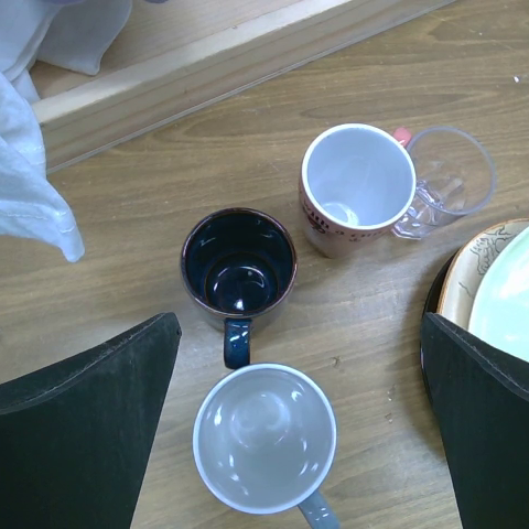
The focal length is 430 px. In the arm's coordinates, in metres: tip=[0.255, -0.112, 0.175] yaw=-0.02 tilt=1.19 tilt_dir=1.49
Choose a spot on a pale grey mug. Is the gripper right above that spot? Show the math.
Pale grey mug: pixel (263, 441)
Going straight down, the gripper lands at: (275, 367)
Gap right in the image ≈ -0.006 m
Gap up in the image ≈ -0.047 m
Image right, in the arm's axes = (cos(yaw), sin(yaw)) = (cos(-0.02), sin(-0.02)) = (1.000, -0.020)
Image up, in the arm's axes = (-sin(yaw), cos(yaw)) = (0.020, 1.000)
Move = gap right × image right + gap up × image up = -0.006 × (1.000, -0.020) + (-0.047) × (0.020, 1.000) = (-0.007, -0.047) m
Goal = tip + move = (0.255, -0.112) + (-0.007, -0.047) = (0.248, -0.159) m
Distance to move = √((-0.007)² + (-0.047)²) = 0.048 m
Lined up (within 0.02 m)? 0.048 ≥ 0.02, so no
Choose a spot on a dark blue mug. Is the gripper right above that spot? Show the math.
Dark blue mug: pixel (239, 258)
Going straight down, the gripper lands at: (275, 367)
Gap right in the image ≈ -0.027 m
Gap up in the image ≈ 0.071 m
Image right, in the arm's axes = (cos(yaw), sin(yaw)) = (cos(-0.02), sin(-0.02)) = (1.000, -0.020)
Image up, in the arm's axes = (-sin(yaw), cos(yaw)) = (0.020, 1.000)
Move = gap right × image right + gap up × image up = -0.027 × (1.000, -0.020) + 0.071 × (0.020, 1.000) = (-0.026, 0.072) m
Goal = tip + move = (0.255, -0.112) + (-0.026, 0.072) = (0.229, -0.040) m
Distance to move = √((-0.026)² + 0.072²) = 0.077 m
Lined up (within 0.02 m)? 0.077 ≥ 0.02, so no
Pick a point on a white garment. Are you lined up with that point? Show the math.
White garment: pixel (9, 198)
Going straight down, the gripper lands at: (275, 367)
Gap right in the image ≈ -0.093 m
Gap up in the image ≈ 0.035 m
Image right, in the arm's axes = (cos(yaw), sin(yaw)) = (cos(-0.02), sin(-0.02)) = (1.000, -0.020)
Image up, in the arm's axes = (-sin(yaw), cos(yaw)) = (0.020, 1.000)
Move = gap right × image right + gap up × image up = -0.093 × (1.000, -0.020) + 0.035 × (0.020, 1.000) = (-0.092, 0.037) m
Goal = tip + move = (0.255, -0.112) + (-0.092, 0.037) = (0.163, -0.075) m
Distance to move = √((-0.092)² + 0.037²) = 0.099 m
Lined up (within 0.02 m)? 0.099 ≥ 0.02, so no
